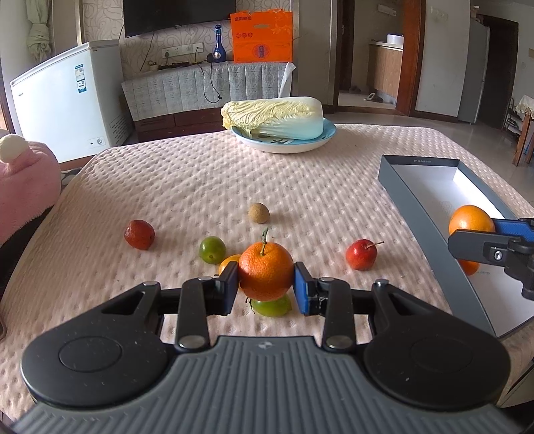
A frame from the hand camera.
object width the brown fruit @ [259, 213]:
25 millimeters
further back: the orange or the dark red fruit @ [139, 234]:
the dark red fruit
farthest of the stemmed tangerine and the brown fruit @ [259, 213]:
the brown fruit
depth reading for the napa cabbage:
425 millimeters
